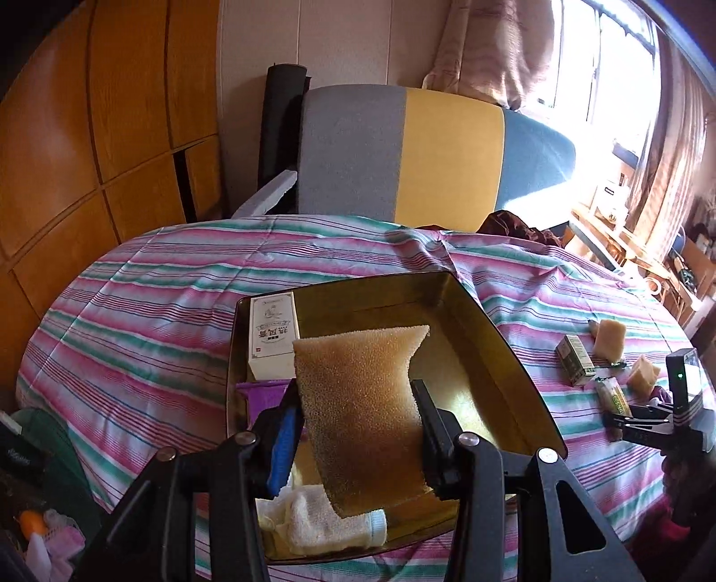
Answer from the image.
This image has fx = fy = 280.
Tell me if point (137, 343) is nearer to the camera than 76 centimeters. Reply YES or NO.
YES.
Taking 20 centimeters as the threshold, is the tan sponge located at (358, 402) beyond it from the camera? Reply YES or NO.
NO.
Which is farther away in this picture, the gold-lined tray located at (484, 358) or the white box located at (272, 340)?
The gold-lined tray.
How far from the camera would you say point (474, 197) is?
Around 89.5 centimeters.
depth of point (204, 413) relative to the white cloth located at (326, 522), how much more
Around 10.1 centimeters.
